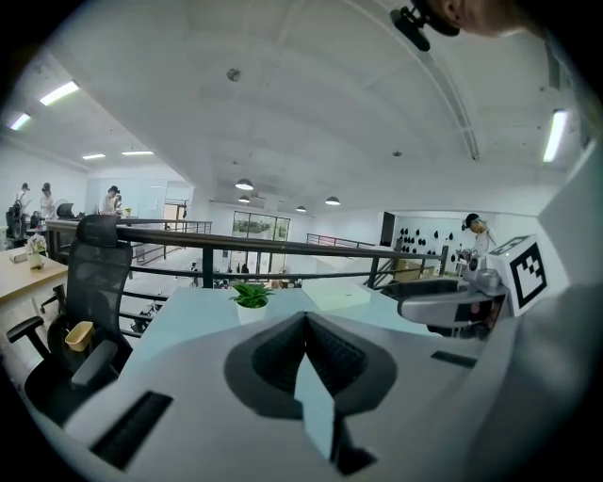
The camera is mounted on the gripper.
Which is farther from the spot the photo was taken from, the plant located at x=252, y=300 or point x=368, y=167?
point x=368, y=167

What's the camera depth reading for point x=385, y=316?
~0.59 m

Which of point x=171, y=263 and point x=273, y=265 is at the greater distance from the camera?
point x=273, y=265

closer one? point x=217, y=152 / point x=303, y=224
point x=217, y=152

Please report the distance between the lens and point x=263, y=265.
~8.70 m

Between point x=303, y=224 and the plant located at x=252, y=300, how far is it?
~7.64 m

